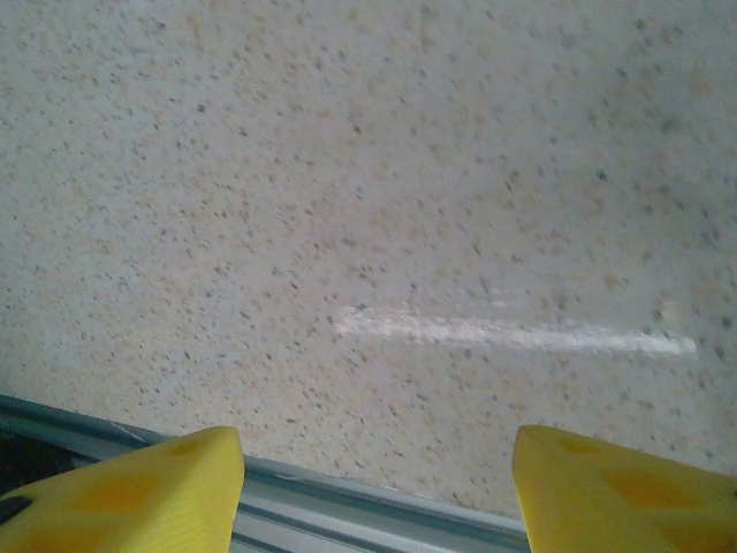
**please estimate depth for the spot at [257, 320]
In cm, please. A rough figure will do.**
22 centimetres

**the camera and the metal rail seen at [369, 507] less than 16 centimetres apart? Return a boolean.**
False

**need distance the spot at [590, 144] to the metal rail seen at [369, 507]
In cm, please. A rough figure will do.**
20 centimetres

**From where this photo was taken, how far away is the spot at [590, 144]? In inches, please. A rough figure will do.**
5 inches

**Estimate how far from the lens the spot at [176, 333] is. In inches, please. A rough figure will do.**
10 inches

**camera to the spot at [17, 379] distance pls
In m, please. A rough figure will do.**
0.37 metres

